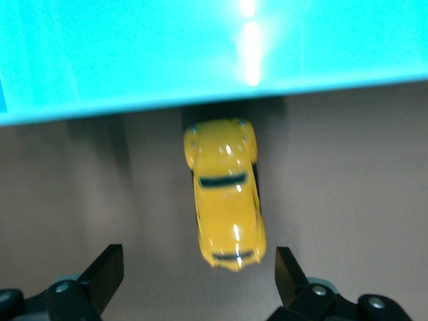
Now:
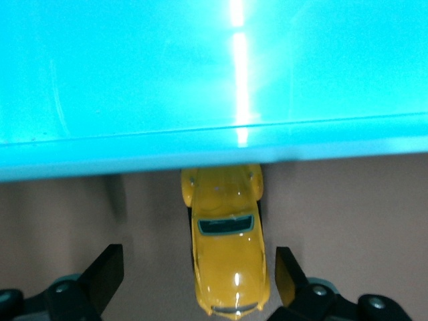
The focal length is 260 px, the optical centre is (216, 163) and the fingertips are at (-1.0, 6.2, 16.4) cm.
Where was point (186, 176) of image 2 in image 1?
[188, 140]
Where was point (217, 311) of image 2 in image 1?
[219, 260]
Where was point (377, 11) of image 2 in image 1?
out of view
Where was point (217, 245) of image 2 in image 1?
[216, 198]
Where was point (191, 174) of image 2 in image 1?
[192, 139]
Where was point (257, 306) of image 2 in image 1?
[254, 254]
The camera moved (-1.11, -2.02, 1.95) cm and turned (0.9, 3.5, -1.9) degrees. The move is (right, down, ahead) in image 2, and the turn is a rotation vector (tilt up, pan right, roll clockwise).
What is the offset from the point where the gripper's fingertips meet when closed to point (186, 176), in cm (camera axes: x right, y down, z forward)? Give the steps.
In image 1: (188, 140)
Lens distortion: small
With the camera's turn undone = (188, 140) rotated by (-0.9, -3.5, 1.9) degrees = (173, 143)
Parallax in y = 143 − 176 = -33 px
Pixels from centre = 143 − 163 = -20 px
Depth = (focal length × move down − pixels from centre × move ahead) ÷ parallax = (260 × (-2.02) − (-20) × 1.95) ÷ (-33) = (-525.2 − (-39)) ÷ (-33) = -486.2 ÷ (-33) = 14.7 cm
Right of the camera = (x − centre x) × depth ÷ focal length = (186 − 216) × 14.7 ÷ 260 = -1.7 cm
Down from the camera = (y − centre y) × depth ÷ focal length = (176 − 163) × 14.7 ÷ 260 = 0.7 cm
Offset = (right, down, depth) − fingertips = (-1.7, 0.7, 14.7) − (-1.0, 6.2, 16.4) = (-0.7, -5.5, -1.7) cm
Would closing now pinch that exact spot? no
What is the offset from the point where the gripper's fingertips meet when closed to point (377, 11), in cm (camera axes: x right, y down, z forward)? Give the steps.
In image 1: out of view, so can't triangulate
Estimated depth ≈ 15.8 cm
Right of the camera ≈ 9.9 cm
Down from the camera ≈ -9.4 cm
Offset = (right, down, depth) − fingertips = (9.9, -9.4, 15.8) − (-1.0, 6.2, 16.4) = (10.9, -15.6, -0.6) cm
Would closing now pinch that exact spot? no
